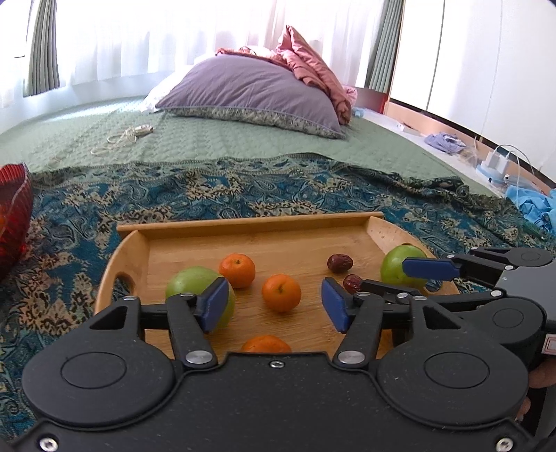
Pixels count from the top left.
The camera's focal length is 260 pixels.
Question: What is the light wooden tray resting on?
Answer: The tray is resting on a dark floral-patterned fabric.

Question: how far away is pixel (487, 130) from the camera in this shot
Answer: 87.8 centimeters

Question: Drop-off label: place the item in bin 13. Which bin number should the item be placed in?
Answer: The item should be placed in bin 13.

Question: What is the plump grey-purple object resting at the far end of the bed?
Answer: It is a pillow.

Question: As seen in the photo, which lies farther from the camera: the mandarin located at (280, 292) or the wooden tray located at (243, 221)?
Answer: the wooden tray

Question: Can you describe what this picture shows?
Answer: A black gripper is held over a wooden tray of round orange, green and dark red fruit-like items, with a bed and a bright curtained window behind it.

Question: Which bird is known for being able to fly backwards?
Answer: The hummingbird

